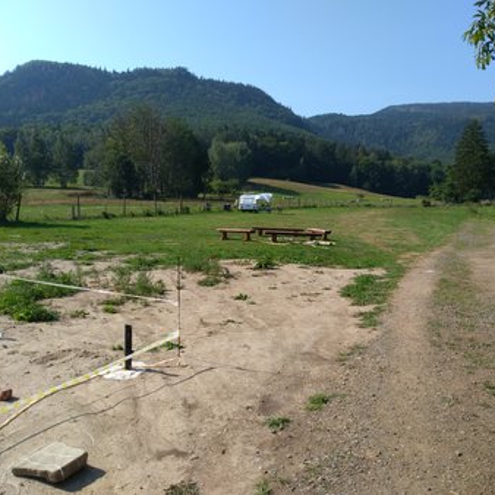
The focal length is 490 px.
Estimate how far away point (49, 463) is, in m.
2.797
